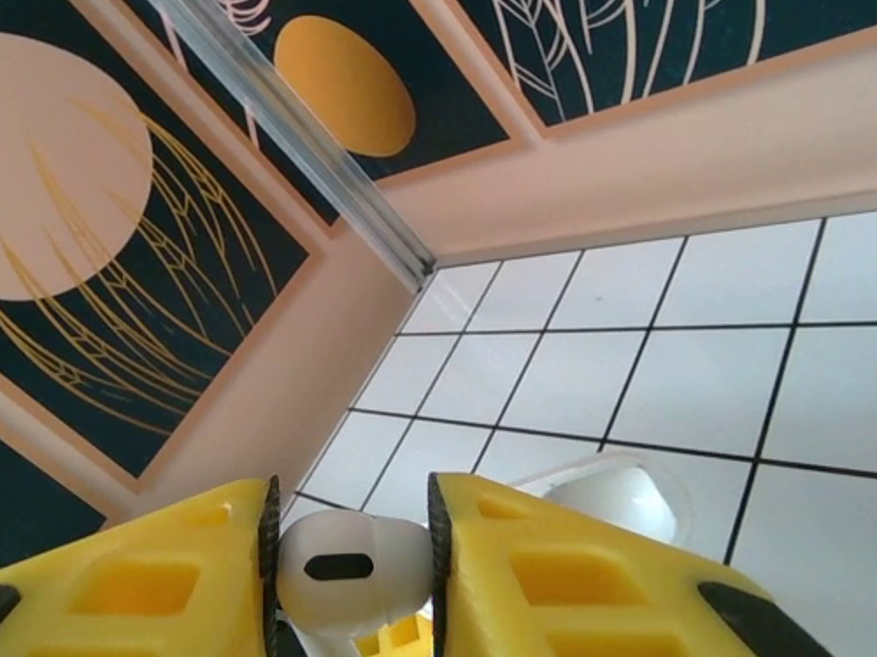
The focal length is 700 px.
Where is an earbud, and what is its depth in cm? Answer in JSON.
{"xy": [353, 568], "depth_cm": 8.8}
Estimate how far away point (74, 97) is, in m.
0.677
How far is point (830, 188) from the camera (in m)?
0.509
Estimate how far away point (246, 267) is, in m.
0.765
